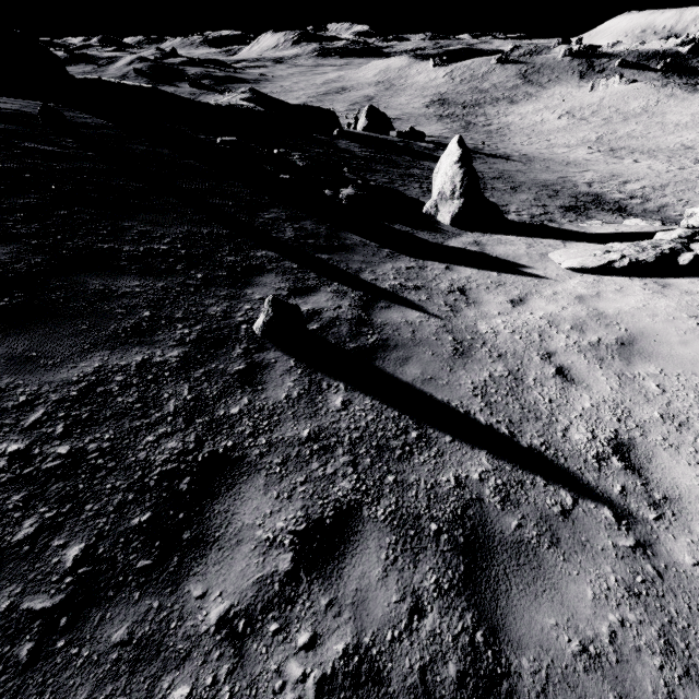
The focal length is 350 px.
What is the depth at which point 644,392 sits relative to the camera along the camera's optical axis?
4461 mm

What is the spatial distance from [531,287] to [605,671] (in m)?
6.56

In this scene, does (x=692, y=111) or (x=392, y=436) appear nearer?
(x=392, y=436)

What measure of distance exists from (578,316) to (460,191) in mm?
7620

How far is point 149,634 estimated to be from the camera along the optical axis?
6.47 ft

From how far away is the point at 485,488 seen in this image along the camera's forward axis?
3.19 meters

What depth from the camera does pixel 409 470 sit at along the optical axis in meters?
3.22

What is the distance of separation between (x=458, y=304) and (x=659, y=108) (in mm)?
78834

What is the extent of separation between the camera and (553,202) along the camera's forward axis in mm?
20453

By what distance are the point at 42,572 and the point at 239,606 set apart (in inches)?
46.4

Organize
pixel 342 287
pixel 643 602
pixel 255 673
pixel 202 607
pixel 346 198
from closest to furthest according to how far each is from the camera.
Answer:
pixel 255 673 → pixel 202 607 → pixel 643 602 → pixel 342 287 → pixel 346 198

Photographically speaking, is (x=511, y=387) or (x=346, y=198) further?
(x=346, y=198)

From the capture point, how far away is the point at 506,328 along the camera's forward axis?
5801mm

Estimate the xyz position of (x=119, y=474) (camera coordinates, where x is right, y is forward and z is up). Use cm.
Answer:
(-175, 266, -95)

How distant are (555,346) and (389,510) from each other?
3.98 meters

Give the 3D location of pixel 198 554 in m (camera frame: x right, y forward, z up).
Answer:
(-1.02, 2.35, -1.38)

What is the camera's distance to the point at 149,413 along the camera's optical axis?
3178mm

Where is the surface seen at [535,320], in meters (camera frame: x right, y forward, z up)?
(3.17, 5.95, 0.49)

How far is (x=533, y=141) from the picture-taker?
171 ft

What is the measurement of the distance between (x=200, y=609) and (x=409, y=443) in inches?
83.7

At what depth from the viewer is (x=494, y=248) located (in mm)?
9820

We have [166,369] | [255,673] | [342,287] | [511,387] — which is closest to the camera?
[255,673]

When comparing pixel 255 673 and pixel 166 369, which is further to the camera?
pixel 166 369
